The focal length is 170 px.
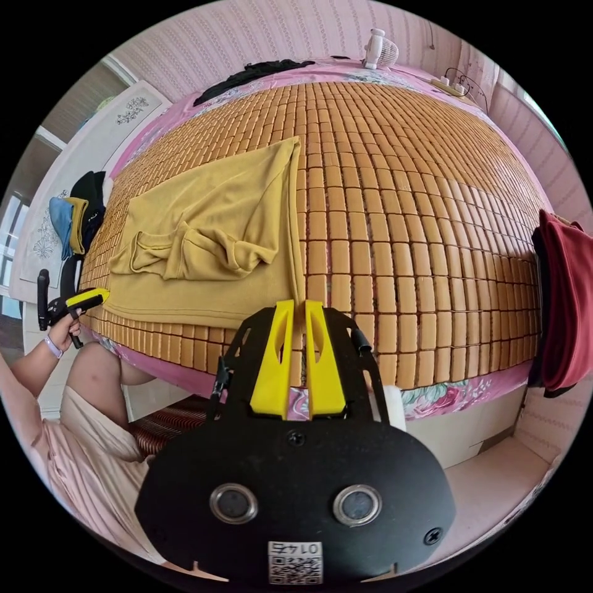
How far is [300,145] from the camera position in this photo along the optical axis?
0.227 metres

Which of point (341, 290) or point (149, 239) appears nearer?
point (341, 290)

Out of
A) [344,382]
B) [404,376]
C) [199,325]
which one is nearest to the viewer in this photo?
[344,382]

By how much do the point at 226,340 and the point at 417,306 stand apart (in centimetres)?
23.5

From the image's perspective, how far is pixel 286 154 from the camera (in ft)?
0.723

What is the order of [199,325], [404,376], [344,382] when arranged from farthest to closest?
[199,325]
[404,376]
[344,382]

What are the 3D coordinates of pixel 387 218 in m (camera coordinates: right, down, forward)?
(0.118, -0.107, 0.191)

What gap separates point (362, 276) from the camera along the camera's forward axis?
18.6cm

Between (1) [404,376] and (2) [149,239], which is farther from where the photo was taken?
(2) [149,239]

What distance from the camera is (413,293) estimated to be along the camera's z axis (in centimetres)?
17.2

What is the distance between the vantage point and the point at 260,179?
0.225 m

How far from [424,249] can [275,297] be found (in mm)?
193

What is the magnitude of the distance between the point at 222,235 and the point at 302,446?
0.737ft

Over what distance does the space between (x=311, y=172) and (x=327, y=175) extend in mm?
24

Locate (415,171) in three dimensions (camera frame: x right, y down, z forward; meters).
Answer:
(0.190, -0.207, 0.188)

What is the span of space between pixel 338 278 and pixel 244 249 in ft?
0.371

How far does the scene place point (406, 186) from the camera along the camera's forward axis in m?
0.188

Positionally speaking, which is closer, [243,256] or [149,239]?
[243,256]

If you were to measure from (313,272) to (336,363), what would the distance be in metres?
0.136

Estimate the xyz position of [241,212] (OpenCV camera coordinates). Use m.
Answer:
(-0.079, -0.128, 0.222)

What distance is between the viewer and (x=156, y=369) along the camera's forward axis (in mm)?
248

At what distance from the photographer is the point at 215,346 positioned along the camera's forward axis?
0.207 metres

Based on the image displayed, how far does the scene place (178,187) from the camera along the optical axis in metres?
0.257
